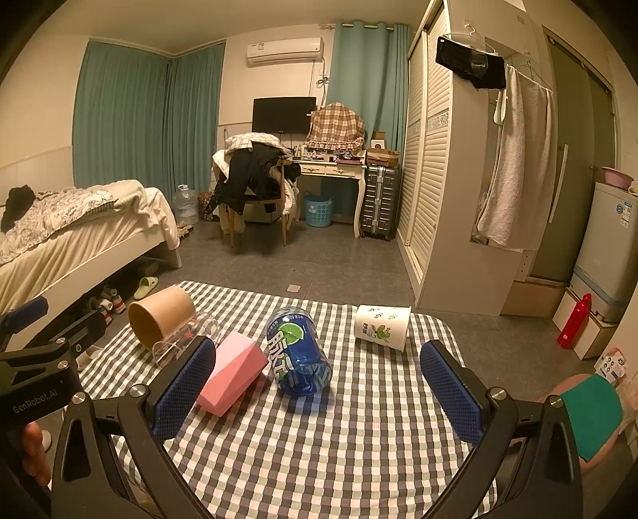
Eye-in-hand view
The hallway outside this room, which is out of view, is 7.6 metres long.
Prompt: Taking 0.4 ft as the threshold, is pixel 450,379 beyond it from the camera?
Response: no

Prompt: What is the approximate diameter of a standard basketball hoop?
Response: About 45 centimetres (18 inches)

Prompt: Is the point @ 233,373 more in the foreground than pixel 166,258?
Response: yes

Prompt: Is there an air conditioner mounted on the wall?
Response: Yes, an air conditioner is mounted on the wall.

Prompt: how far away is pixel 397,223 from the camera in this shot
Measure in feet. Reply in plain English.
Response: In this image, the depth of pixel 397,223 is roughly 8.1 ft.

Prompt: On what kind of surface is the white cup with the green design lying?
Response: The white cup is lying on a black-and-white checkered cloth.

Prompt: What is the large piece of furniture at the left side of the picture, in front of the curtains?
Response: A bed

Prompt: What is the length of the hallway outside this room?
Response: 7.6 metres

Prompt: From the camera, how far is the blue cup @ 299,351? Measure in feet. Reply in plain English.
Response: The distance between the camera and the blue cup @ 299,351 comes out to 0.9 ft.

